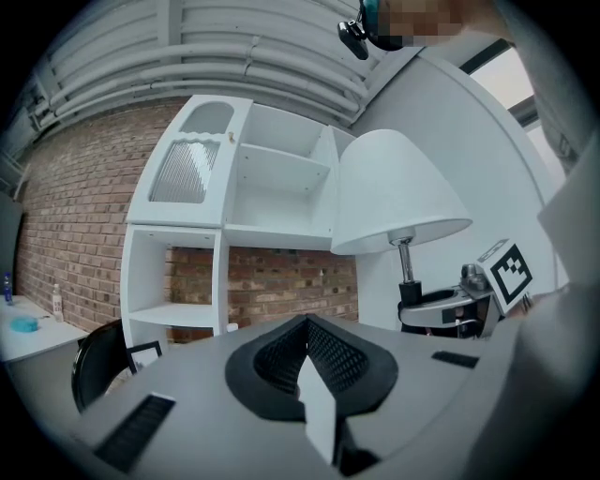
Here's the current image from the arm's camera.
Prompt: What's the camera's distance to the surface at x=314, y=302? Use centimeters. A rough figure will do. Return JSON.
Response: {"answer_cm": 72}

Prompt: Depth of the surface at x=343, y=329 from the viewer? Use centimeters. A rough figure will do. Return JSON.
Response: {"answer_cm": 8}

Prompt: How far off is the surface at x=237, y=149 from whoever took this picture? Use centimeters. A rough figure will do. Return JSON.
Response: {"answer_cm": 42}

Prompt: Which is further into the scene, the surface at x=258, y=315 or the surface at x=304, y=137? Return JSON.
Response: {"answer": "surface at x=304, y=137"}

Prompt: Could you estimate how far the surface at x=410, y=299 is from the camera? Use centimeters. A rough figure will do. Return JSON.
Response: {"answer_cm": 17}

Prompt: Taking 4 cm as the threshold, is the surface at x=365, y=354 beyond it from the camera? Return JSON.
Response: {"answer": true}

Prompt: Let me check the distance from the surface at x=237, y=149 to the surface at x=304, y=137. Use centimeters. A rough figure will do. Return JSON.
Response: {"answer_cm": 46}

